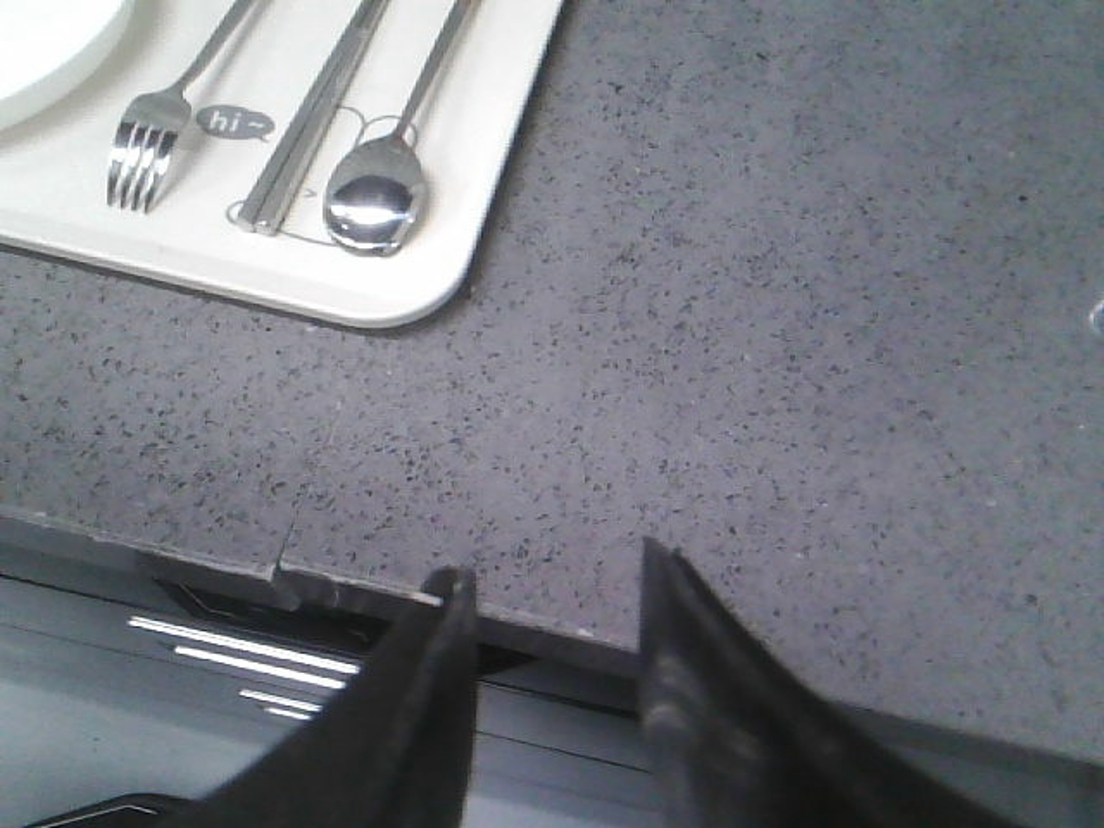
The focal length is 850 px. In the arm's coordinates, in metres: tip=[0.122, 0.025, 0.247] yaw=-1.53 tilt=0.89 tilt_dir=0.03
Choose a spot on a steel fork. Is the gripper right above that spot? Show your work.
Steel fork: at (150, 125)
Going straight down, the gripper lands at: (560, 766)
Gap right in the image ~ -0.154 m
Gap up in the image ~ 0.225 m
Image right, in the arm's axes = (cos(yaw), sin(yaw)) = (cos(-1.53), sin(-1.53)) = (0.041, -0.999)
Image up, in the arm's axes = (-sin(yaw), cos(yaw)) = (0.999, 0.041)
Move = gap right * image right + gap up * image up = -0.154 * (0.041, -0.999) + 0.225 * (0.999, 0.041) = (0.218, 0.163) m
Goal = tip + move = (0.122, 0.025) + (0.218, 0.163) = (0.340, 0.188) m
Length of the move = sqrt(0.218**2 + 0.163**2) = 0.272 m
Lined up (within 0.02 m)? 0.272 >= 0.02, so no
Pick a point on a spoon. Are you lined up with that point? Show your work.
Spoon: at (376, 188)
Going straight down, the gripper lands at: (560, 766)
Gap right in the image ~ -0.068 m
Gap up in the image ~ 0.204 m
Image right, in the arm's axes = (cos(yaw), sin(yaw)) = (cos(-1.53), sin(-1.53)) = (0.041, -0.999)
Image up, in the arm's axes = (-sin(yaw), cos(yaw)) = (0.999, 0.041)
Move = gap right * image right + gap up * image up = -0.068 * (0.041, -0.999) + 0.204 * (0.999, 0.041) = (0.201, 0.076) m
Goal = tip + move = (0.122, 0.025) + (0.201, 0.076) = (0.323, 0.101) m
Length of the move = sqrt(0.201**2 + 0.076**2) = 0.215 m
Lined up (within 0.02 m)? 0.215 >= 0.02, so no
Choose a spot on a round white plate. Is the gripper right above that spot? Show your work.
Round white plate: at (56, 38)
Going straight down, the gripper lands at: (560, 766)
Gap right in the image ~ -0.209 m
Gap up in the image ~ 0.283 m
Image right, in the arm's axes = (cos(yaw), sin(yaw)) = (cos(-1.53), sin(-1.53)) = (0.041, -0.999)
Image up, in the arm's axes = (-sin(yaw), cos(yaw)) = (0.999, 0.041)
Move = gap right * image right + gap up * image up = -0.209 * (0.041, -0.999) + 0.283 * (0.999, 0.041) = (0.274, 0.220) m
Goal = tip + move = (0.122, 0.025) + (0.274, 0.220) = (0.396, 0.245) m
Length of the move = sqrt(0.274**2 + 0.220**2) = 0.351 m
Lined up (within 0.02 m)? 0.351 >= 0.02, so no
